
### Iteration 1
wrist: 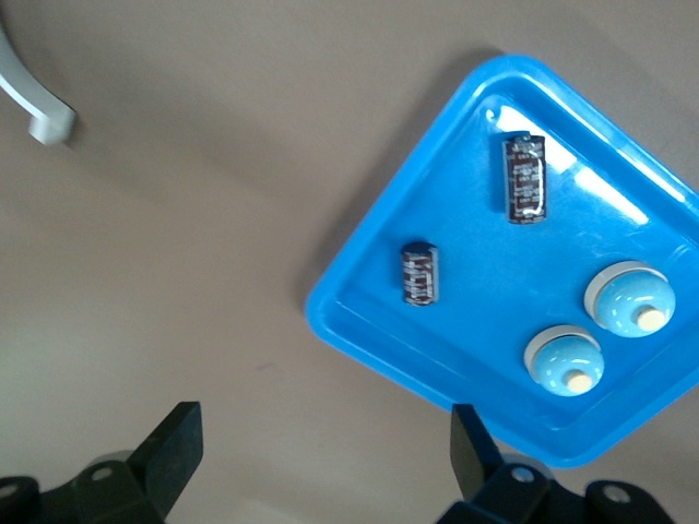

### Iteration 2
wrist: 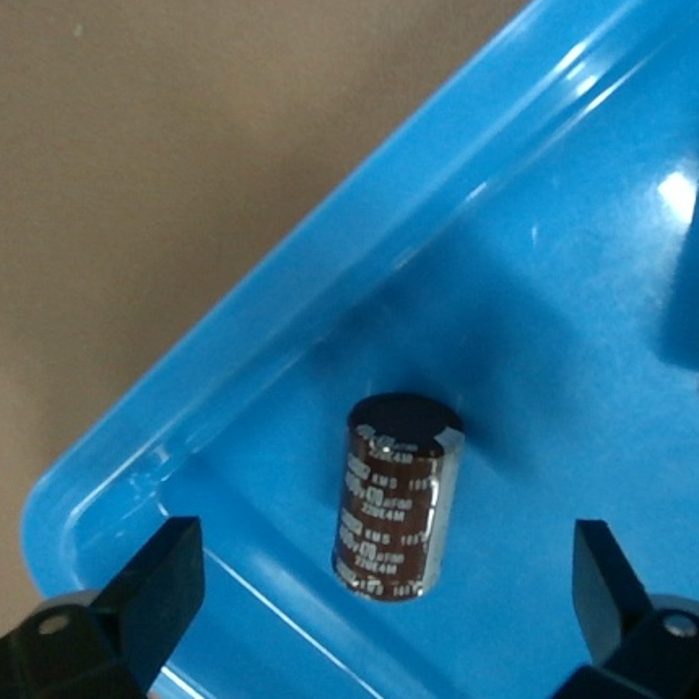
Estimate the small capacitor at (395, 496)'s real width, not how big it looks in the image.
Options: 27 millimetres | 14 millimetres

27 millimetres

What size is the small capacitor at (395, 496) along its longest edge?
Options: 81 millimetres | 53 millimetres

53 millimetres

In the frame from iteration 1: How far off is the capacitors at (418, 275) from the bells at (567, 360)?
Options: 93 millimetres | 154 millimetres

154 millimetres

